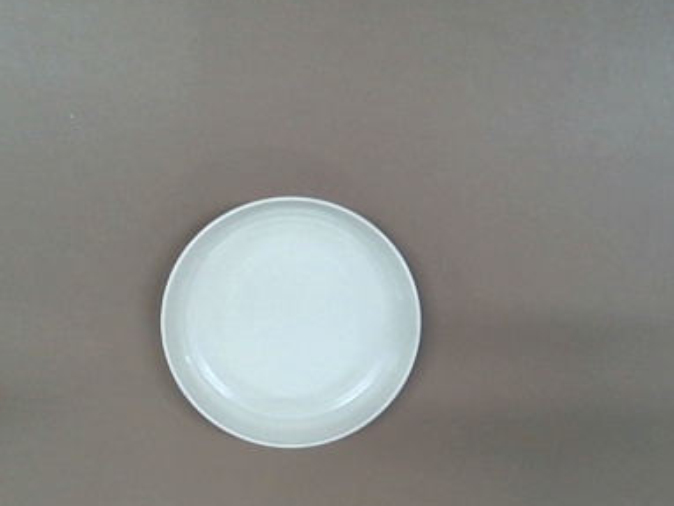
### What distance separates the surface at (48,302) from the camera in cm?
52.7 cm.

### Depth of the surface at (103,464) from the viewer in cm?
54.9 cm.

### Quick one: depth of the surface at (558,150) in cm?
53.7 cm.

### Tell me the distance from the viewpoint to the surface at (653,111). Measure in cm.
53.8 cm.

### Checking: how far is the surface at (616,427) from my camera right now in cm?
57.2 cm.

